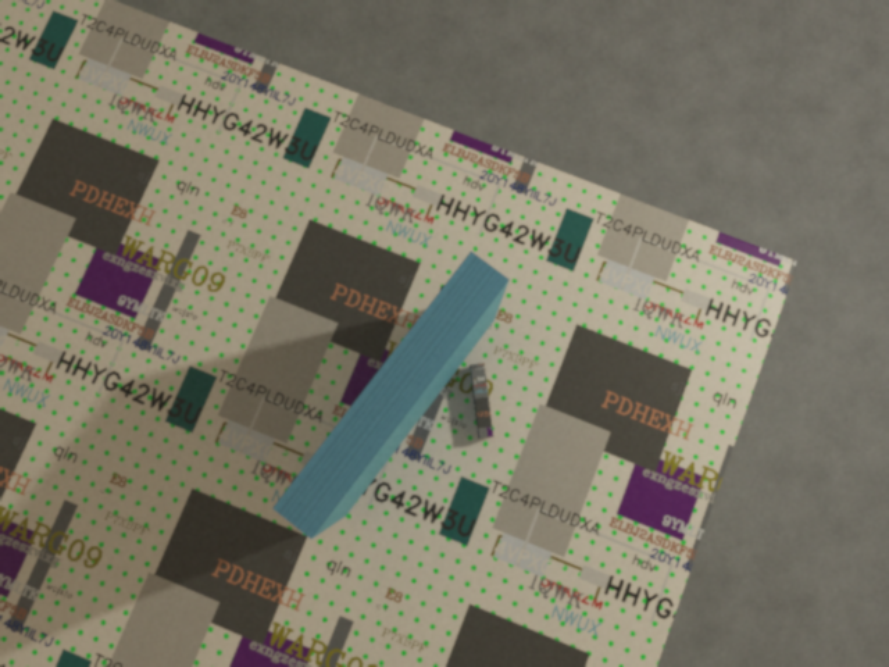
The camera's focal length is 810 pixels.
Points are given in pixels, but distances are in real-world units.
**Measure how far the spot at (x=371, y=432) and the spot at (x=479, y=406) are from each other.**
about 18 cm

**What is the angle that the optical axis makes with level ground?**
about 82 degrees

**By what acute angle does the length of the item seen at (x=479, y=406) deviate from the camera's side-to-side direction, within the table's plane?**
about 83 degrees

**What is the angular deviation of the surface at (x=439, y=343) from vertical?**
about 90 degrees

